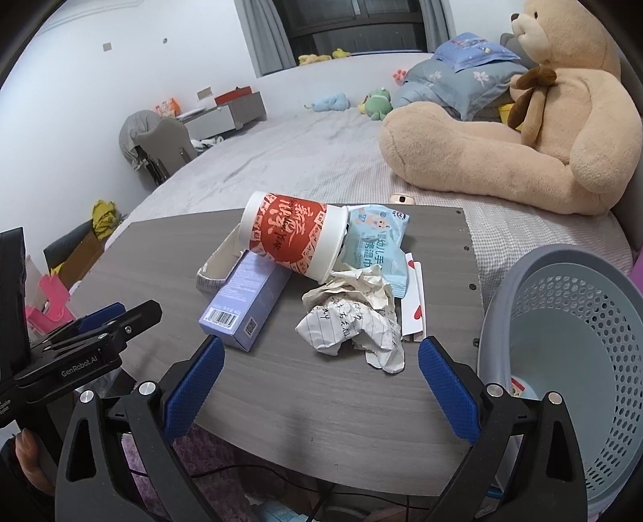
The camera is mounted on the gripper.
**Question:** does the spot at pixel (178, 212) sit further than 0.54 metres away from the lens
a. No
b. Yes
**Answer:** b

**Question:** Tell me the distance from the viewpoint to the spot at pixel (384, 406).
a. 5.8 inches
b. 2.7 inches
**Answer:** a

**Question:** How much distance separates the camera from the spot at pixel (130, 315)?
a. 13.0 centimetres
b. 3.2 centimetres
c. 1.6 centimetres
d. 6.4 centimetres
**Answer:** a

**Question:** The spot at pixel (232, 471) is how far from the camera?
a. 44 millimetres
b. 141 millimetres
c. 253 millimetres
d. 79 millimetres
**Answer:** c

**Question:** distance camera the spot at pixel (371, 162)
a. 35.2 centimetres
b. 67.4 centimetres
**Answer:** b

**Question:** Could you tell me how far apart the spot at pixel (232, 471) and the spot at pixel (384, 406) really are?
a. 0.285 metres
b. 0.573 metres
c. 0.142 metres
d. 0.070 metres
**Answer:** a

